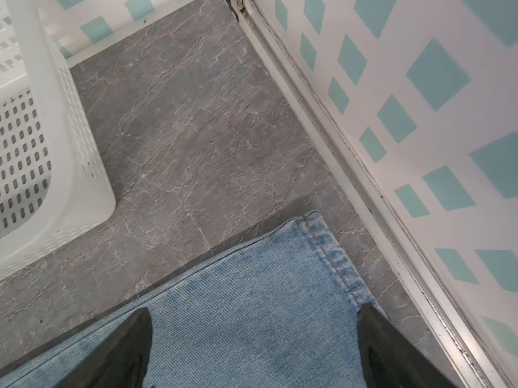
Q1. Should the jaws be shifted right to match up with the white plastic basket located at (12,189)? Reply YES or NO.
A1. NO.

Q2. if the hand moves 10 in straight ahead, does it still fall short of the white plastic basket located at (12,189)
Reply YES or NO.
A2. NO.

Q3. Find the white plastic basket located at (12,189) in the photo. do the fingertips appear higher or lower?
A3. Lower.

